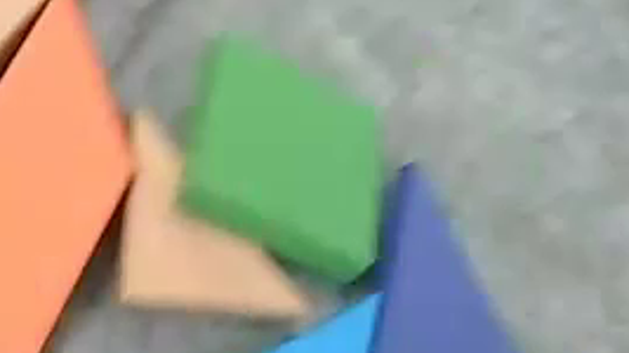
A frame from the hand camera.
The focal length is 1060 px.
A horizontal line sweeps down the photo from the top edge. Which of the dark blue triangle at 432,330 or the green square does it touch first?
Answer: the green square
If a divider is placed between the dark blue triangle at 432,330 and the orange parallelogram, on which side of it in the image does the orange parallelogram end up, right or left?
Answer: left
If you numbered the dark blue triangle at 432,330 and the orange parallelogram from right to left, which would get number 1: the dark blue triangle at 432,330 or the orange parallelogram?
Answer: the dark blue triangle
Taking image rows numbered from the top, is the row of the green square minus the row of the tan triangle at 189,257 positive or negative?
Answer: negative
If y coordinates were measured upward from the bottom edge of the photo, which of the dark blue triangle at 432,330 or the orange parallelogram would have the larger y?
Answer: the orange parallelogram
